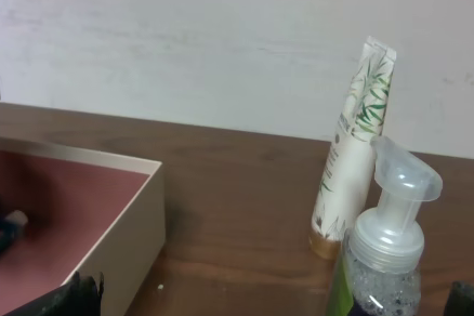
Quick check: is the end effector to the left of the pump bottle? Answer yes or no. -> yes
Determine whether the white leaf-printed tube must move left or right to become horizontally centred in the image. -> left
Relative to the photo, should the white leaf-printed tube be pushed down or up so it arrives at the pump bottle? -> down
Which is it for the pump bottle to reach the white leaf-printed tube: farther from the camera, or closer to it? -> farther
